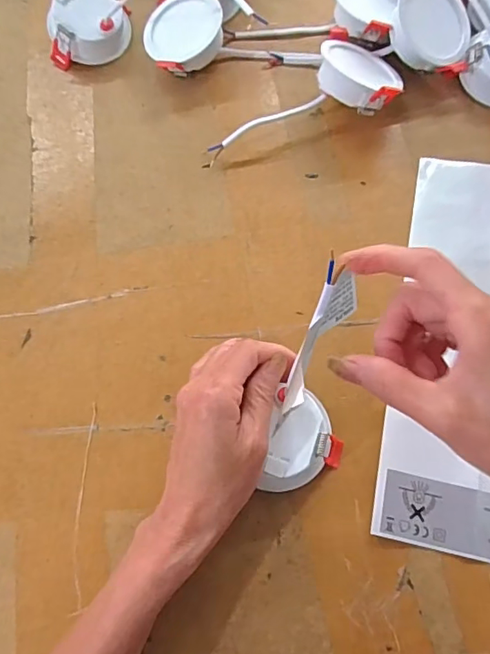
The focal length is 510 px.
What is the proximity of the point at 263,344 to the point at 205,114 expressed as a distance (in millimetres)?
239

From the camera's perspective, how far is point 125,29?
47.4cm

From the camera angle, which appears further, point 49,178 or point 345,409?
point 49,178

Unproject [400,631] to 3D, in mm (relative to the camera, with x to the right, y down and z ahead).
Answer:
(94, 183, 304)

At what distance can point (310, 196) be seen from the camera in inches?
16.36

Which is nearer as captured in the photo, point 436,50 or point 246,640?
point 246,640

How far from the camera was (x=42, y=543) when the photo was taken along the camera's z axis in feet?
1.082

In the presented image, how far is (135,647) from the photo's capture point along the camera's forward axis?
0.278m

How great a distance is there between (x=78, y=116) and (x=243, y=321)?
0.805 feet

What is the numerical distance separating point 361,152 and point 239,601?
351 mm

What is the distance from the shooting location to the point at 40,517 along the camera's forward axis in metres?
0.336

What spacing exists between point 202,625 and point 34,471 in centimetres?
14.9

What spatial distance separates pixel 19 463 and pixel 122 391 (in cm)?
8.4

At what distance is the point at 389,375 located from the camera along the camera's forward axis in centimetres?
24.0

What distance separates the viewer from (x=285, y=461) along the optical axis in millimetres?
315

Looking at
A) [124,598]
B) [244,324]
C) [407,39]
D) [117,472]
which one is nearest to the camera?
[124,598]

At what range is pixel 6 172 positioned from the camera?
43.2cm

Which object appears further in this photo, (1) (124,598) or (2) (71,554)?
(2) (71,554)

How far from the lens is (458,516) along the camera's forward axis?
0.325 metres

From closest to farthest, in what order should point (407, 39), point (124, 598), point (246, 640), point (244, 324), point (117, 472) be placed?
point (124, 598), point (246, 640), point (117, 472), point (244, 324), point (407, 39)

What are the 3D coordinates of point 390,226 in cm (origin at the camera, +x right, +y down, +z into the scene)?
(11.5, -7.9, 40.1)

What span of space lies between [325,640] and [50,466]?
208 millimetres

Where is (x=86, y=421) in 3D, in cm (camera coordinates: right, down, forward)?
(-11.2, 6.7, 35.6)
